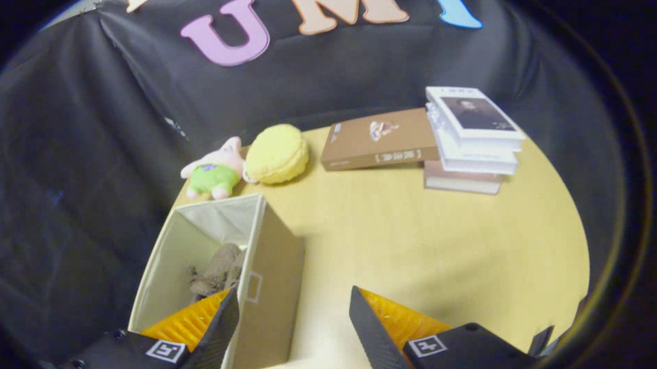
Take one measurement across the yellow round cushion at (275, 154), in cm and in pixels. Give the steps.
True size ≈ 14.8 cm
Opposite edges: (247, 154), (308, 154)
Size in the image = 308 − 247 = 61 px
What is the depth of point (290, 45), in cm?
57.8
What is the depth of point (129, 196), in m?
0.71
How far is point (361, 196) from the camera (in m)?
0.47
